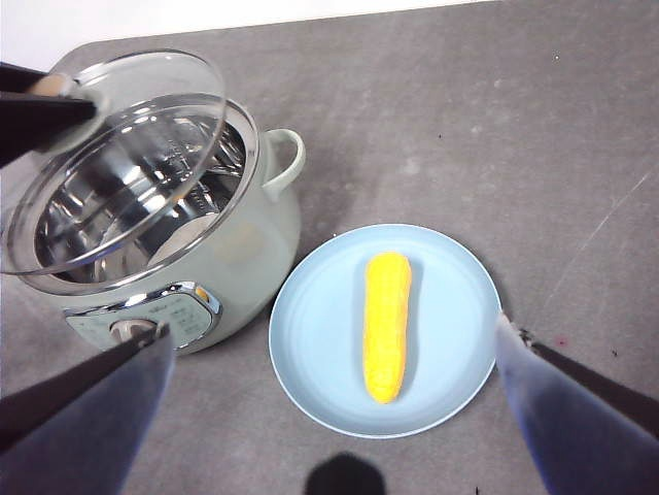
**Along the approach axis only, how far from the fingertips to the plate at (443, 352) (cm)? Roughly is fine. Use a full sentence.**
For the fingertips to be even with the plate at (443, 352), the arm must advance 21 cm.

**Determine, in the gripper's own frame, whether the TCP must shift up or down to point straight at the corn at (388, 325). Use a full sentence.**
For pointing at the corn at (388, 325), the required vertical shift in the gripper's own frame is down.

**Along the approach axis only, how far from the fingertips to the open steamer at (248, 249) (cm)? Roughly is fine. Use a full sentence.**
For the fingertips to be even with the open steamer at (248, 249), the arm must advance 25 cm.

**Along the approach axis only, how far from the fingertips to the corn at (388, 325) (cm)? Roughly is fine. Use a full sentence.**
For the fingertips to be even with the corn at (388, 325), the arm must advance 21 cm.

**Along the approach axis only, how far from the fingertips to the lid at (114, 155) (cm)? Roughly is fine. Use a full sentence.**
For the fingertips to be even with the lid at (114, 155), the arm must advance 37 cm.

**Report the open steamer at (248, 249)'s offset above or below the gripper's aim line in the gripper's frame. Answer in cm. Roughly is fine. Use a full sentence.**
The TCP, moving up or down in gripper coordinates to center on the open steamer at (248, 249), needs to go 7 cm down.

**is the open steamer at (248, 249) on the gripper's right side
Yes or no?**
No.

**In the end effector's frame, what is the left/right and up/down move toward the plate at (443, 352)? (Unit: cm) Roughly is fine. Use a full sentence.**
Aligning the claw with the plate at (443, 352) in gripper coordinates takes 9 cm right and 15 cm down.

